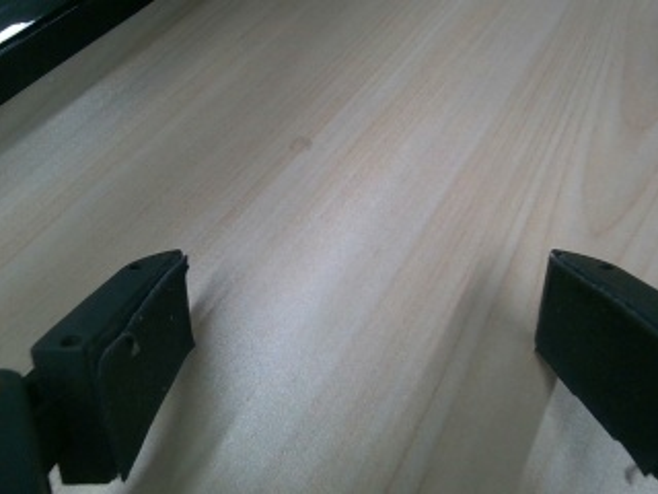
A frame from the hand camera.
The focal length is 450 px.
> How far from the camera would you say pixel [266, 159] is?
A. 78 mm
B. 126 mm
B
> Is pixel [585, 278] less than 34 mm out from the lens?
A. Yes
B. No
B
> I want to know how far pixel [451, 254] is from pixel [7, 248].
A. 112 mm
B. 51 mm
A
